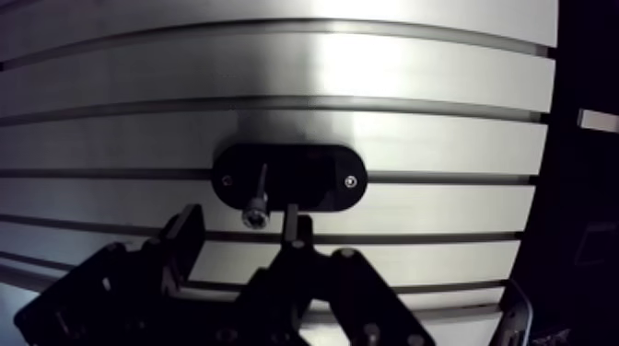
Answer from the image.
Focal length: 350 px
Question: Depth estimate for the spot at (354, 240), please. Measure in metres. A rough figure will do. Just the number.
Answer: 0.26

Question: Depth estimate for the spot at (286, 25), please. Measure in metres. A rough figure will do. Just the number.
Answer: 0.21

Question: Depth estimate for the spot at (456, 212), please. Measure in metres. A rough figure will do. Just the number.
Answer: 0.25

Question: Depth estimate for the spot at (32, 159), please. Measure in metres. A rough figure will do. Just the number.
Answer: 0.24

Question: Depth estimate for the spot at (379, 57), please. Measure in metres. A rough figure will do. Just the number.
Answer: 0.21

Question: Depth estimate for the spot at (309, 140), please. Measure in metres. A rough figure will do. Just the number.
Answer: 0.23

